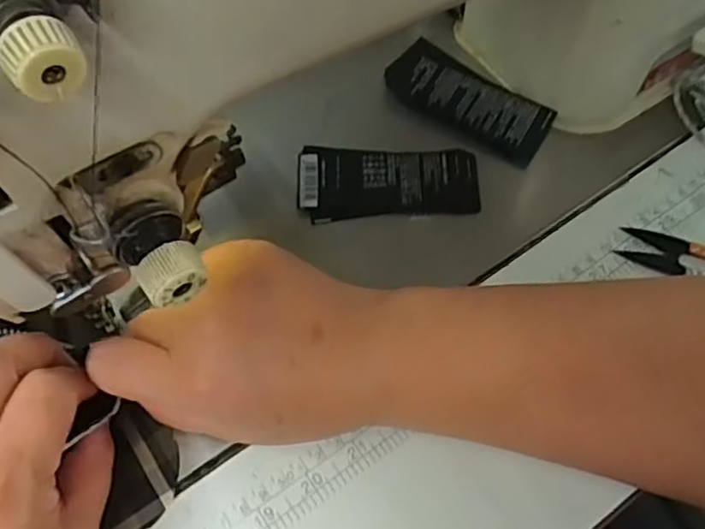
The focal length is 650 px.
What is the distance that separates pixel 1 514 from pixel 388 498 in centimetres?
15.2

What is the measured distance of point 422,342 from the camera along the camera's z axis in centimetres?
26.8

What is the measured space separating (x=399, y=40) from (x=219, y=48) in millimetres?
254

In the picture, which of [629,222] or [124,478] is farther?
[629,222]

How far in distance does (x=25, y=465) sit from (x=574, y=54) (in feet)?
1.035

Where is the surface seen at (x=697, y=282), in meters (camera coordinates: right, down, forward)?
(0.146, 0.007, 0.275)

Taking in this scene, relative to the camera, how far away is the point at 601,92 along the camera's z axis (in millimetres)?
348

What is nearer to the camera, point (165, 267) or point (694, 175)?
point (165, 267)

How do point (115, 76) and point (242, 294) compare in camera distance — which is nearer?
point (115, 76)

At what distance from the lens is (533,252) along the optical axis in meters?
0.344

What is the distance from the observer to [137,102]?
170mm

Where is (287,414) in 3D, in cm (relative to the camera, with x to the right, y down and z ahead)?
(-2.5, 5.9, 25.4)

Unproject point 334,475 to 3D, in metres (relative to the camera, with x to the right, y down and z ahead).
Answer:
(-0.008, 0.095, 0.294)

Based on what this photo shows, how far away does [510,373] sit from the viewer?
0.257 m

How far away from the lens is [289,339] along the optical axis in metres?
0.255

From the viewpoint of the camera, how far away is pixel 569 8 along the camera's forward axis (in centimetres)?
33.3

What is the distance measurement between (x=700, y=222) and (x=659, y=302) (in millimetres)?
107

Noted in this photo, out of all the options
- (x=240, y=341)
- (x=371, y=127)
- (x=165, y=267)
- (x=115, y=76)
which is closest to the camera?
(x=115, y=76)

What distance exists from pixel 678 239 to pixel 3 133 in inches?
12.52

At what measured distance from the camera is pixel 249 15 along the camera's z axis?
0.172 metres

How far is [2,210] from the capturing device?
175 millimetres

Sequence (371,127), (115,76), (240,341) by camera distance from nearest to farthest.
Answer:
(115,76)
(240,341)
(371,127)

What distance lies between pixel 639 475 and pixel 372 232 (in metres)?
0.169
